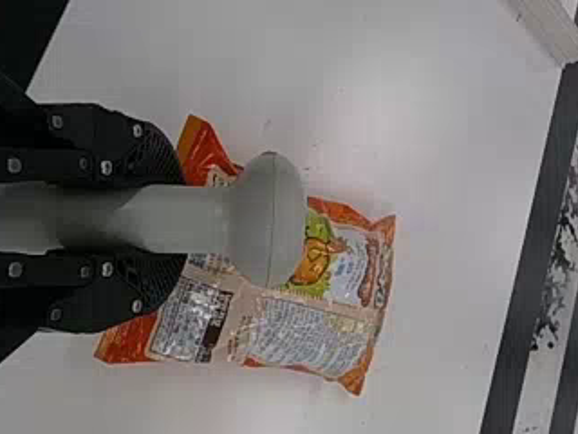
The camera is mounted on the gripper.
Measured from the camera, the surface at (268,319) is 27.9cm away.
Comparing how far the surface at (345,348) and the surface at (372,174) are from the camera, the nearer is the surface at (345,348).
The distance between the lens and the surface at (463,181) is 48.2cm.
